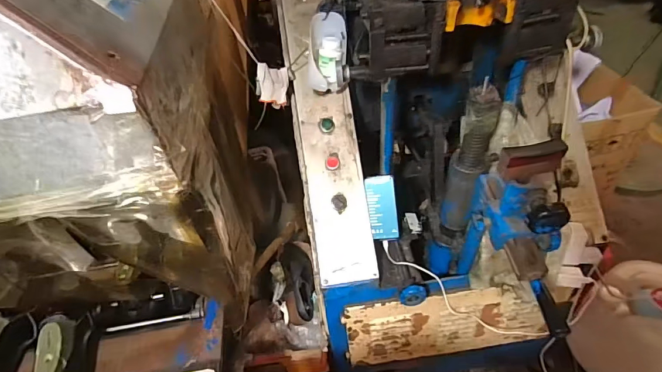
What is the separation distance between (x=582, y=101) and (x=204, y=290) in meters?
1.289

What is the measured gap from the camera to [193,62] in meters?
0.687

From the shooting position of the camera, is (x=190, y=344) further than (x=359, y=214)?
No

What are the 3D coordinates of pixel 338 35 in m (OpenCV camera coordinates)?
(0.016, -0.323, 0.857)

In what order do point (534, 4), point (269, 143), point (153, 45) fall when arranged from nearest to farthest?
point (153, 45) → point (534, 4) → point (269, 143)

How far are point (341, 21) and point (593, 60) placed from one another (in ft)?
2.980

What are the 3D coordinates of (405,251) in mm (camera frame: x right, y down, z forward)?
(181, 159, 973)

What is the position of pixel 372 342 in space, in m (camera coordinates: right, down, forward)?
(0.108, 0.403, 1.029)

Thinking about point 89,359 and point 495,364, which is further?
point 495,364

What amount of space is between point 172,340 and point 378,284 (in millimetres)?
428

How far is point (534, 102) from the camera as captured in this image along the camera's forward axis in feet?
3.070

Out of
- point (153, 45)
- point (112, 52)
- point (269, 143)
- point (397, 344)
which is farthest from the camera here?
point (269, 143)

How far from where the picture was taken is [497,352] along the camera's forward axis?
1.278 metres

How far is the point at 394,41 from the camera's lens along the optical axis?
691 millimetres

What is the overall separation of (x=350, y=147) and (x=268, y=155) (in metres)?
0.931

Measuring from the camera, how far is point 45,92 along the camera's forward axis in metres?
0.423

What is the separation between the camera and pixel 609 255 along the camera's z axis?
4.179 ft

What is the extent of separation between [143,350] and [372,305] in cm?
48.0

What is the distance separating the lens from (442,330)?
1034mm

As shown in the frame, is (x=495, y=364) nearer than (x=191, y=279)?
No

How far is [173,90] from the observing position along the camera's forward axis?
0.559 metres

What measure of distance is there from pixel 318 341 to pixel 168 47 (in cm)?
84.8

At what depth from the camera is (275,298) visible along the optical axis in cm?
116.7
